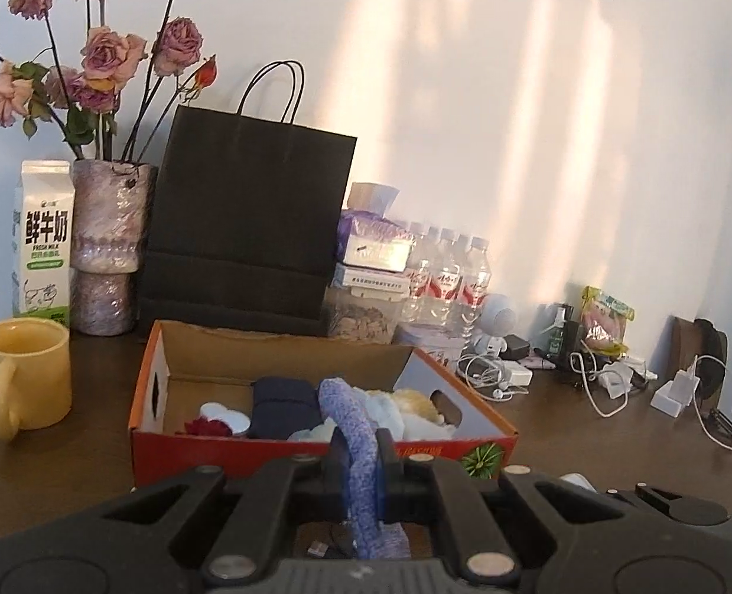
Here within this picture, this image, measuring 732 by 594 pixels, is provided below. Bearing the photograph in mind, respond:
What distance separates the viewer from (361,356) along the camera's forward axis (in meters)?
0.56

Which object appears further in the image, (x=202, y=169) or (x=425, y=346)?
(x=425, y=346)

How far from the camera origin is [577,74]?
2.628 feet

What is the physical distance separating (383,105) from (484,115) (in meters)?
0.20

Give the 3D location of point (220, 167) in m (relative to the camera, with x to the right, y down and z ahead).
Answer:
(-0.192, -0.174, 0.547)

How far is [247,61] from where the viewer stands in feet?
2.00

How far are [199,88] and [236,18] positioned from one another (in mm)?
285

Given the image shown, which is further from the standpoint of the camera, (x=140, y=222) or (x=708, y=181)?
(x=708, y=181)

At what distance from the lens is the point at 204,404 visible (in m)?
0.42

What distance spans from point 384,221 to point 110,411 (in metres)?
0.42

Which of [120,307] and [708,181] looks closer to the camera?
[120,307]

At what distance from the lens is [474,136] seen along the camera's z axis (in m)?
0.77

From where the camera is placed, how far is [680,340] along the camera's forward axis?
3.552ft

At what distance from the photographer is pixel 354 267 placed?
0.61m

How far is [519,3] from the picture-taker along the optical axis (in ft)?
2.36

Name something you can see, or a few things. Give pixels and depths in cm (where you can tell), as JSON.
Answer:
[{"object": "purple knitted cloth", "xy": [358, 456]}, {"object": "black paper bag", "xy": [249, 219], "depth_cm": 57.3}, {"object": "red cardboard box", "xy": [154, 408]}, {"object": "milk carton", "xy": [43, 243], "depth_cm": 43.6}, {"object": "yellow mug", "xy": [27, 373], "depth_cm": 29.3}, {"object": "flower vase", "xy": [110, 249], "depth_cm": 50.9}]

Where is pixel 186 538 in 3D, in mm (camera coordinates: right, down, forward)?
(-31, 41, 63)

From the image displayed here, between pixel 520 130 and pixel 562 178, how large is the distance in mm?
147
